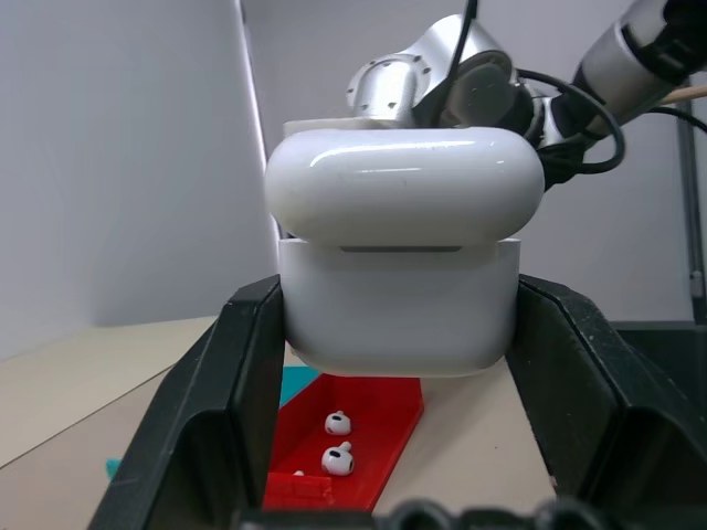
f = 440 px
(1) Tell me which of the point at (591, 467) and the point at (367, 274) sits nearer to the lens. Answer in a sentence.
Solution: Between the point at (591, 467) and the point at (367, 274), the one that comes first in depth is the point at (591, 467).
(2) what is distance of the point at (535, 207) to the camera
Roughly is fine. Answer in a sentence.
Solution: The range from the camera to the point at (535, 207) is 3 in.
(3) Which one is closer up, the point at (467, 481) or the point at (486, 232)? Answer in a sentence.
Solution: When the point at (467, 481) and the point at (486, 232) are compared by distance to the camera, the closer is the point at (486, 232).
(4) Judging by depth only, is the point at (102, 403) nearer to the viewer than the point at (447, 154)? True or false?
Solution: false
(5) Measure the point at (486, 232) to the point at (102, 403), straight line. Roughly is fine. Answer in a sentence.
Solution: Going straight from the point at (486, 232) to the point at (102, 403) covers 18 in.
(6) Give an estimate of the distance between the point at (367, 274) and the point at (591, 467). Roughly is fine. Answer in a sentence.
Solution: The point at (367, 274) and the point at (591, 467) sit about 2 in from each other.
